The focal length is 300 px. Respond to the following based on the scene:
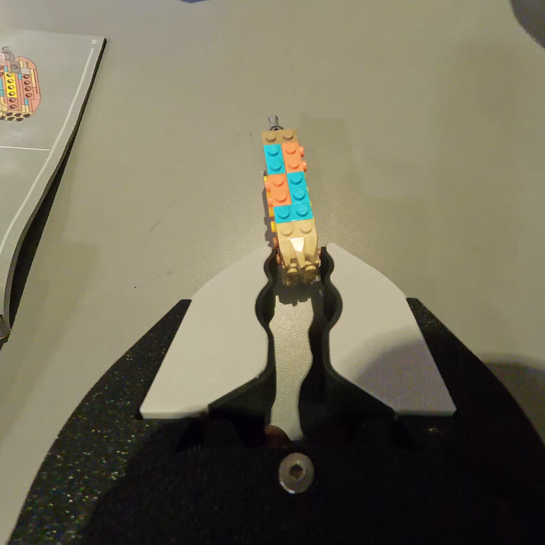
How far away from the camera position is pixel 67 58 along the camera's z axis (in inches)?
7.91

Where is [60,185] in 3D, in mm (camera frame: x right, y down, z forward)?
(-114, -48, 175)

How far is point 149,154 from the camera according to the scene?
0.594 feet

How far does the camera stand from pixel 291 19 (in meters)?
0.218

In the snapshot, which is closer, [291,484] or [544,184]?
[291,484]

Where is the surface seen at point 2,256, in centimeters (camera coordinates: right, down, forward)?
(-12.2, -0.7, 14.9)

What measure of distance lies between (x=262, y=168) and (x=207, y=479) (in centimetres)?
16.0

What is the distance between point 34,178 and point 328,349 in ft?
0.590

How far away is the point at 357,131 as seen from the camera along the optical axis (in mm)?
186

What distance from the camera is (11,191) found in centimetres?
16.5

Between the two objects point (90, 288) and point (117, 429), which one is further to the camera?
point (90, 288)

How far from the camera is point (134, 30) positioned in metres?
0.212

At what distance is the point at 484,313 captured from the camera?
14.9 cm

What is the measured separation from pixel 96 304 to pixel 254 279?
0.307 feet

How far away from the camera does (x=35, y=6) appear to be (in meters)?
0.217

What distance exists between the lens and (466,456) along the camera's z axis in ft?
0.172

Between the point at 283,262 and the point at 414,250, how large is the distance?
8.5 centimetres

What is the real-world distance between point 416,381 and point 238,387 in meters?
0.041

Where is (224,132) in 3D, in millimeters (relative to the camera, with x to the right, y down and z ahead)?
(-28, -86, 186)

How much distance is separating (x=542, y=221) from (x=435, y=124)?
0.091 metres
